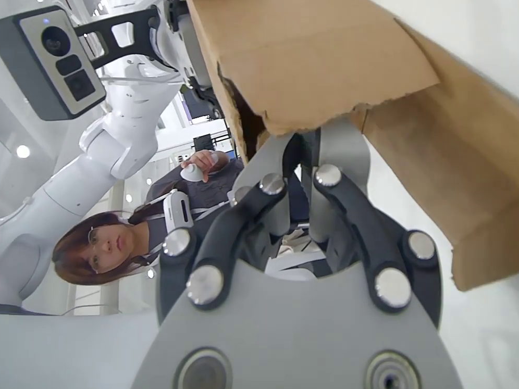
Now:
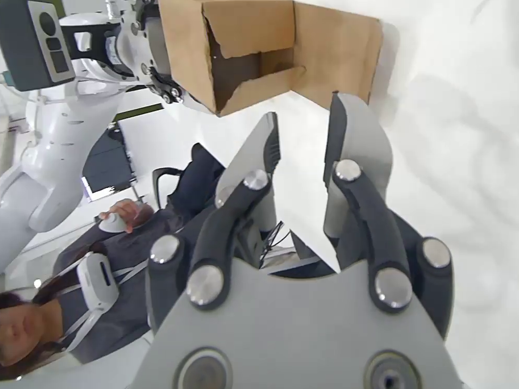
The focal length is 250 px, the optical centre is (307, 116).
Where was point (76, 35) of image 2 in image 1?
[115, 28]
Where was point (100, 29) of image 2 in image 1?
[143, 17]
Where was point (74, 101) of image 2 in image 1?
[136, 85]
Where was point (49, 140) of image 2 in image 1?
[119, 113]
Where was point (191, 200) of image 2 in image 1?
hidden
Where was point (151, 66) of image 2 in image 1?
[192, 75]
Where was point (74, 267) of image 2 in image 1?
[162, 200]
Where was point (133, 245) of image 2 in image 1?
[209, 189]
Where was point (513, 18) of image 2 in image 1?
out of view
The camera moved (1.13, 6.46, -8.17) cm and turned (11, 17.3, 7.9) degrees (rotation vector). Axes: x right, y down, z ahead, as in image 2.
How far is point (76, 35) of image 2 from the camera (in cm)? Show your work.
Same point in image 1: (115, 28)
Lens distortion: too large to triangulate
Depth ≈ 23.4 cm
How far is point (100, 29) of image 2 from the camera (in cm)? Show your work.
Same point in image 1: (143, 17)
Lens distortion: too large to triangulate
Depth ≈ 24.4 cm
